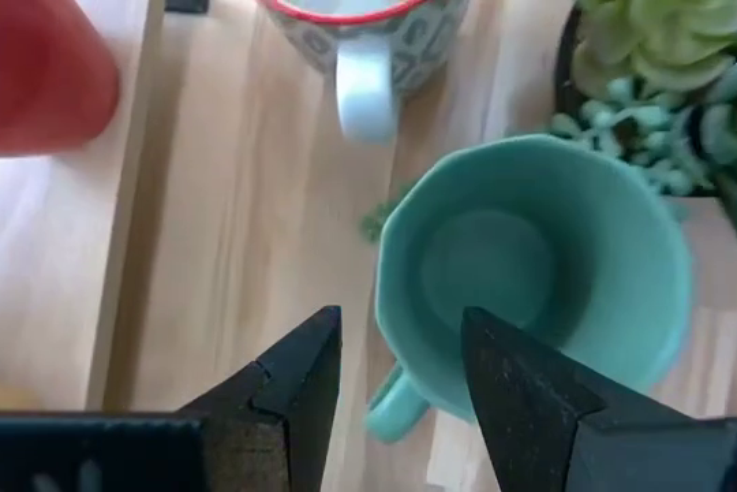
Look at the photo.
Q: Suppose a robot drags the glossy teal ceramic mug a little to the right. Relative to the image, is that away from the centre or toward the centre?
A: Away from the centre
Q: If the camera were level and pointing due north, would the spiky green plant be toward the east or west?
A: East
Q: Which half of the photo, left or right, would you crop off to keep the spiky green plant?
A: Left
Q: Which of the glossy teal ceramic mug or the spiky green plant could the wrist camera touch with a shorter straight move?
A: The spiky green plant
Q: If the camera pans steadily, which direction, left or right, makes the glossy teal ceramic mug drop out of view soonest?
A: Left
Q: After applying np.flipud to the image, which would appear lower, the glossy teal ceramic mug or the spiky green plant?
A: The spiky green plant
